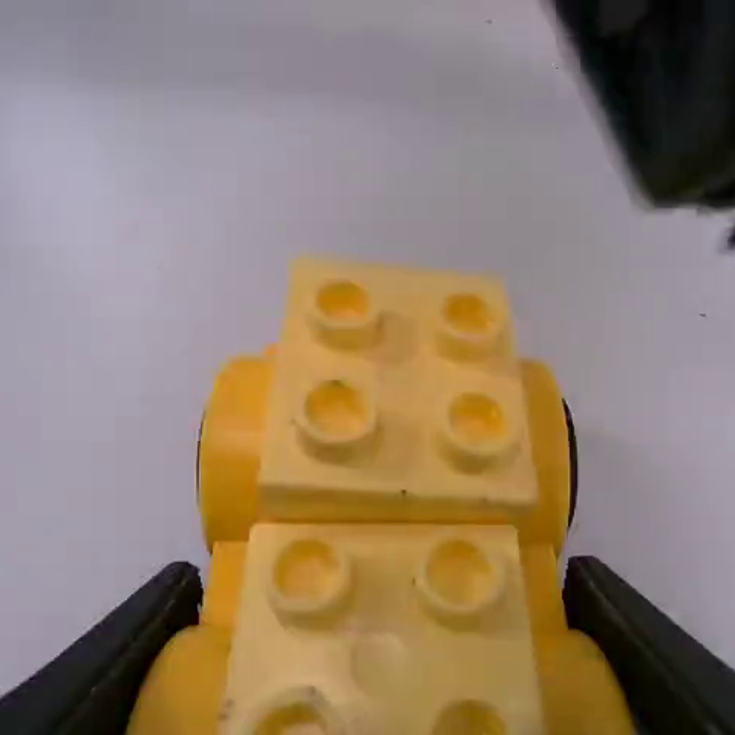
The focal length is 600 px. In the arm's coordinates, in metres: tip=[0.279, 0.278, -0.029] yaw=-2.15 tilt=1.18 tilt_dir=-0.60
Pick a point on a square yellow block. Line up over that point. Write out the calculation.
Square yellow block: pixel (375, 628)
Spot straight below the gripper: (390, 594)
Error right in the picture ≈ -0.003 m
Error up in the picture ≈ -0.015 m
Picture right, in the arm's axes = (cos(yaw), sin(yaw)) = (cos(-2.15), sin(-2.15)) = (-0.547, -0.837)
Picture up, in the arm's axes = (-sin(yaw), cos(yaw)) = (0.837, -0.547)
Move = error right × picture right + error up × picture up = -0.003 × (-0.547, -0.837) + (-0.015) × (0.837, -0.547) = (-0.011, 0.011) m
Goal = tip + move = (0.279, 0.278) + (-0.011, 0.011) = (0.268, 0.289) m
Length of the move = √((-0.011)² + 0.011²) = 0.016 m
Lined up to begin with (within 0.02 m)? 0.016 < 0.02, so yes
